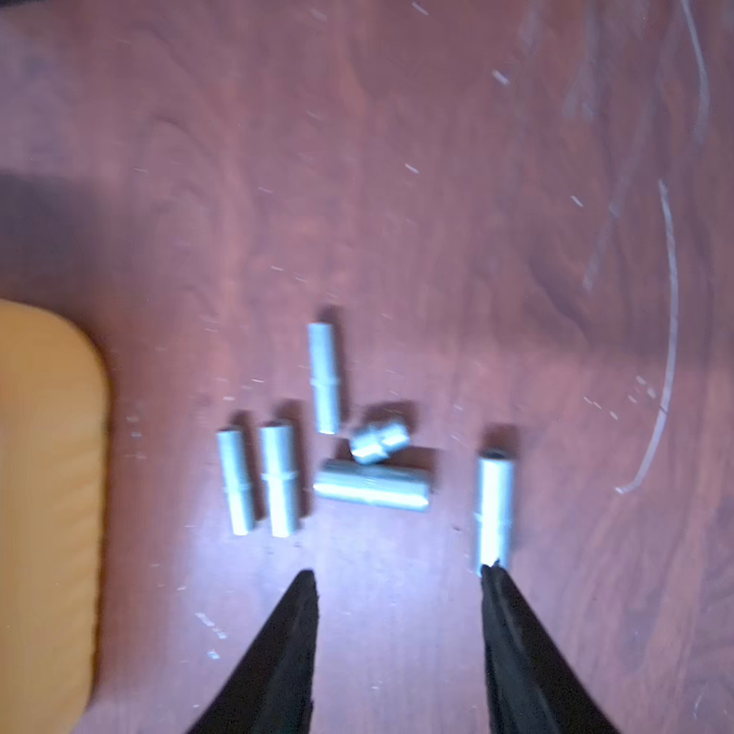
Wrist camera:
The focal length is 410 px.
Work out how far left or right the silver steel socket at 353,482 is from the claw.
It's 0.024 m to the left.

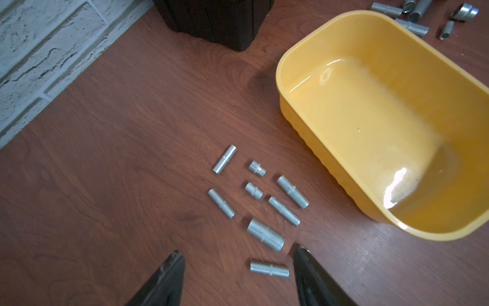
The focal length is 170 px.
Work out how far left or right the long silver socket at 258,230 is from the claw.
It's 0.022 m to the right.

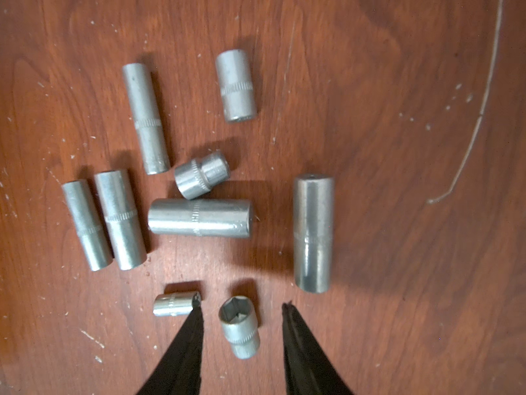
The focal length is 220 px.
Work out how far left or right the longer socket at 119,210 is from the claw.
It's 0.063 m to the left.

